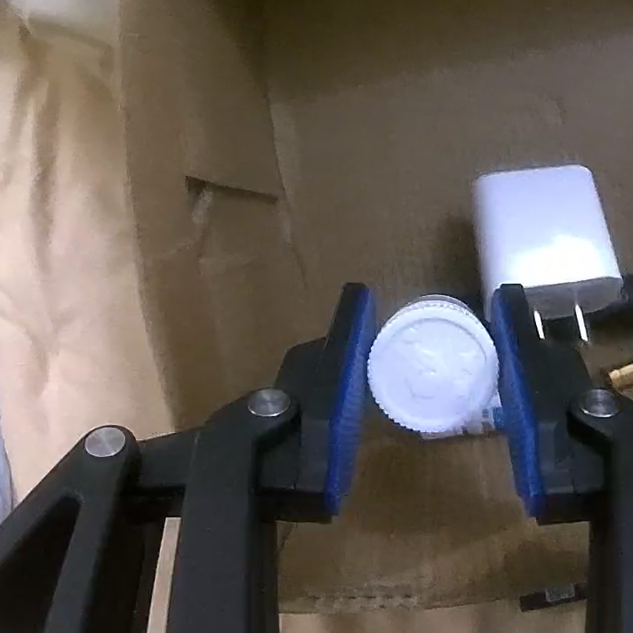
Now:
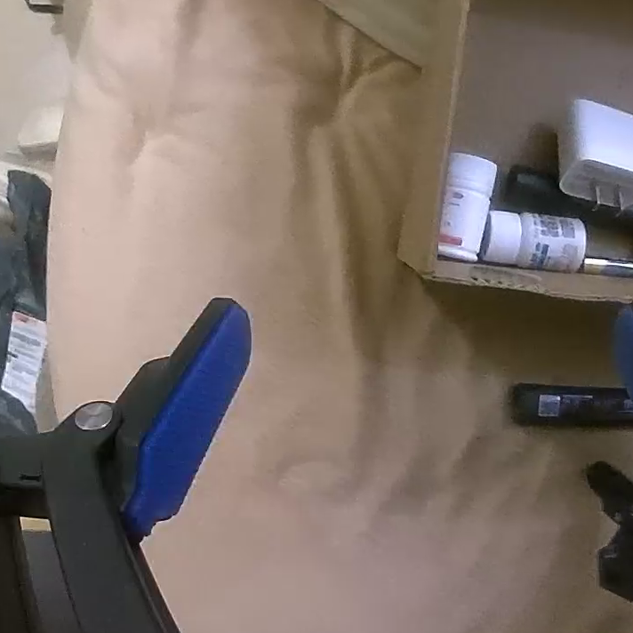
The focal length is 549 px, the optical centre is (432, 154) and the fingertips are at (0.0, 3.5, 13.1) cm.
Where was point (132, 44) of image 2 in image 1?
[7, 257]
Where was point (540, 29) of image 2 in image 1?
[406, 80]
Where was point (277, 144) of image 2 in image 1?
[145, 348]
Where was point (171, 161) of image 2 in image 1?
[71, 384]
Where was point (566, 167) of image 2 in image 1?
[486, 297]
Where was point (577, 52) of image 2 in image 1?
[473, 92]
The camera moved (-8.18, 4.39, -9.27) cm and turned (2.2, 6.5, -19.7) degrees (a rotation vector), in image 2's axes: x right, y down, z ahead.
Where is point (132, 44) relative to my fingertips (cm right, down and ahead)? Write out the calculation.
Same point in image 1: (7, 257)
Lens distortion: too large to triangulate
Estimated depth ≈ 29.4 cm
Right of the camera ≈ -18.3 cm
Down from the camera ≈ -6.7 cm
From the fingertips = (right, down, depth) - fingertips = (-18.3, -6.7, 29.4) - (0.0, 3.5, 13.1) = (-18.3, -10.2, 16.3) cm
Between the fingers? no
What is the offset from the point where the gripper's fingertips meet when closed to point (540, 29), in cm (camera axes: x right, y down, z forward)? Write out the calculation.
Same point in image 1: (406, 80)
Lens distortion: small
Without the rotation = (406, 80) rotated by (-2.2, -6.5, 19.7) degrees = (368, 85)
Disparity in x = 368 - 540 = -172 px
Pixels from centre = 368 - 432 = -64 px
Depth = (focal length * move right - pixels from centre * move ahead) / disparity = (549 * (-8.18) - (-64) * (-9.27)) / (-172) = (-4490.82 - 593.28) / (-172) = -5084.1 / (-172) = 29.6 cm
Right of the camera ≈ 6.0 cm
Down from the camera ≈ -6.9 cm
From the fingertips = (right, down, depth) - fingertips = (6.0, -6.9, 29.6) - (0.0, 3.5, 13.1) = (6.0, -10.4, 16.5) cm
Between the fingers? no
